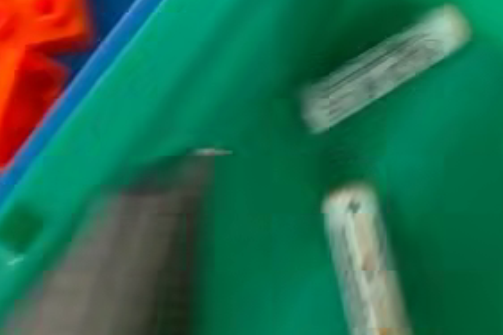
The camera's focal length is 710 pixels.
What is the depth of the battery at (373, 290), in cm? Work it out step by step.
Actual span: about 1.5 cm
Opposite edges: (342, 299), (397, 285)
Span in the image = sqrt((397 - 342)^2 + (299 - 285)^2) = 57 px
Distance from the camera = focal length * actual span / span in the image = 710 * 1.5 / 57 = 18.7 cm
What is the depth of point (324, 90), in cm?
20.0
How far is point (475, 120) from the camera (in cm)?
20.1
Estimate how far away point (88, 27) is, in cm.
20.3
